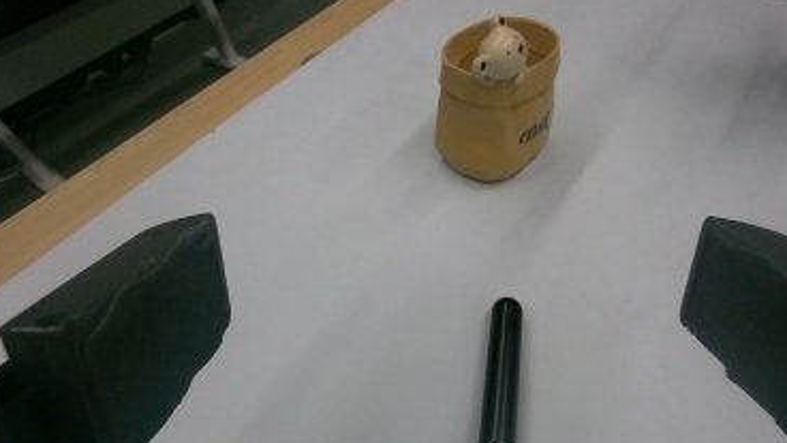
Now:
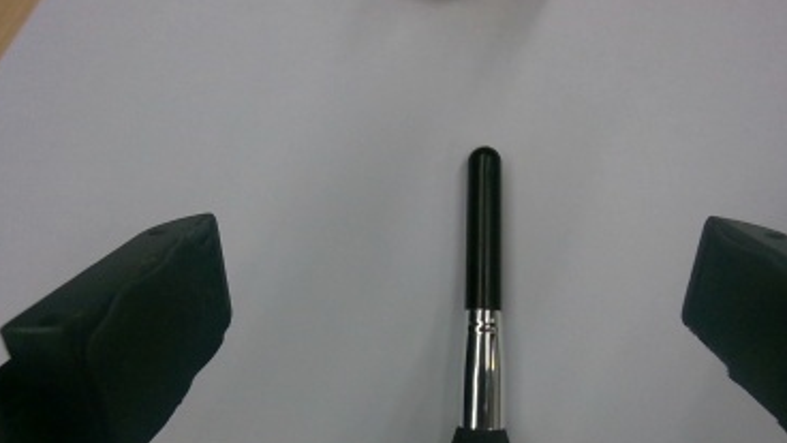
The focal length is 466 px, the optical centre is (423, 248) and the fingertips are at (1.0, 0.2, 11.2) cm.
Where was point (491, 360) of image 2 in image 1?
out of view
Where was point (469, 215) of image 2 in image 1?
[489, 354]
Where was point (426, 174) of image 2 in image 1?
[452, 319]
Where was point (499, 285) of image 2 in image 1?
[515, 425]
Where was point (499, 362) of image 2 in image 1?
out of view
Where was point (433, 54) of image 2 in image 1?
[470, 225]
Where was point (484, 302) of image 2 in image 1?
[499, 438]
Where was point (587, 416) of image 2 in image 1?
out of view
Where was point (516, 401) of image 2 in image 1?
out of view
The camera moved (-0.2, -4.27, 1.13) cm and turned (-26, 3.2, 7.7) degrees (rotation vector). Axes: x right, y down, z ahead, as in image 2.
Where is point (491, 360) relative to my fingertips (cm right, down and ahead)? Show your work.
Same point in image 1: out of view, so can't triangulate
Depth by eye ≈ 20.3 cm
Right of the camera = (x − centre x) × depth / focal length = (491 − 423) × 20.3 / 466 = 3.0 cm
Down from the camera = (y − centre y) × depth / focal length = (360 − 248) × 20.3 / 466 = 4.9 cm
Offset = (right, down, depth) − fingertips = (3.0, 4.9, 20.3) − (1.0, 0.2, 11.2) = (2.0, 4.7, 9.1) cm
If I closed now, would that point be between the fingertips? no
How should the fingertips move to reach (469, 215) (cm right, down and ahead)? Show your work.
Same point in image 1: (489, 354)
Lens distortion: small
Without the rotation = (489, 354) rotated by (26, -3.2, -7.7) degrees = (462, 131)
Disparity in y = 131 − 215 = -84 px
Pixels from centre = 131 − 248 = -117 px
Depth = (focal length × move down − pixels from centre × move ahead) / disparity = (466 × (-4.27) − (-117) × 1.13) / (-84) = (-1989.82 − (-132.21)) / (-84) = -1857.61 / (-84) = 22.1 cm
Right of the camera = (x − centre x) × depth / focal length = (469 − 423) × 22.1 / 466 = 2.2 cm
Down from the camera = (y − centre y) × depth / focal length = (215 − 248) × 22.1 / 466 = -1.6 cm
Offset = (right, down, depth) − fingertips = (2.2, -1.6, 22.1) − (1.0, 0.2, 11.2) = (1.2, -1.8, 10.9) cm
If I closed now, would that point be between the fingertips? no
